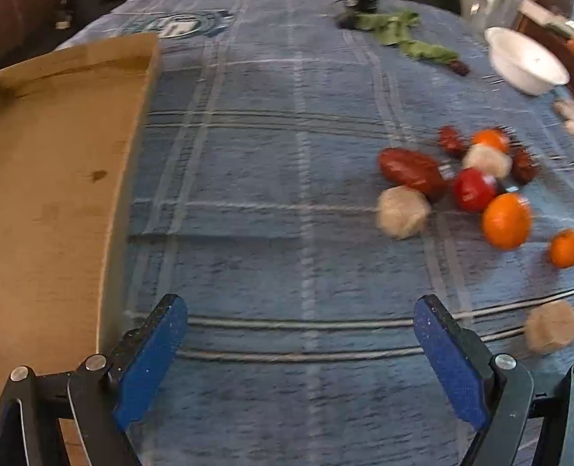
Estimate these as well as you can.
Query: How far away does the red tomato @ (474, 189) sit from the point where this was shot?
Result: approximately 16.7 cm
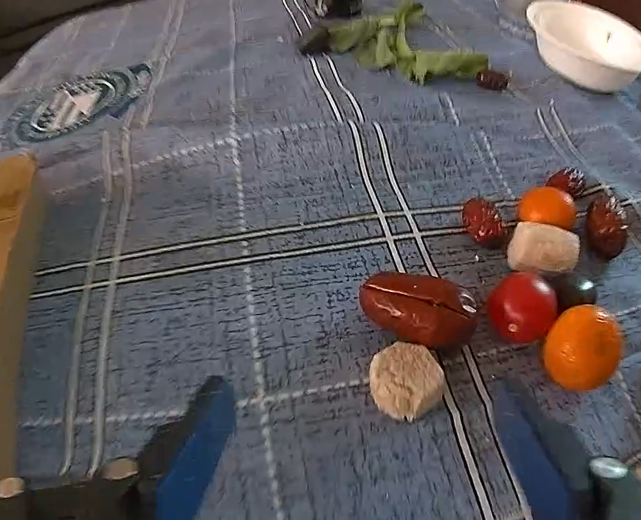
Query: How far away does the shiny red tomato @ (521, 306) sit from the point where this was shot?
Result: approximately 15.5 cm
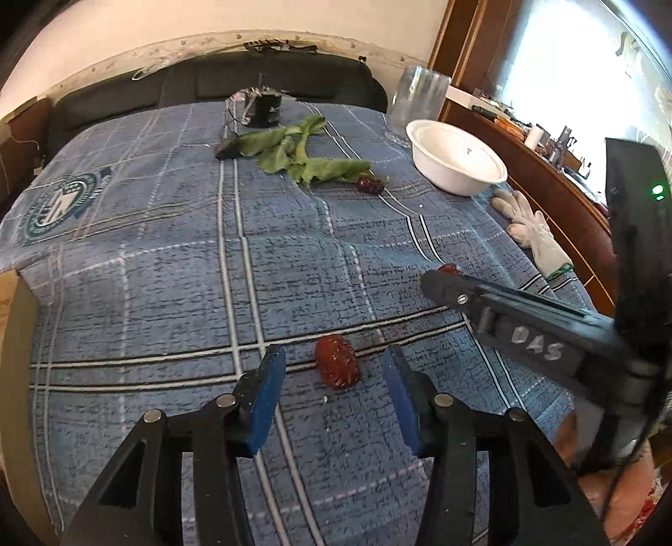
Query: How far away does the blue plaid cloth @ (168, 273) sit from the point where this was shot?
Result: approximately 13.5 cm
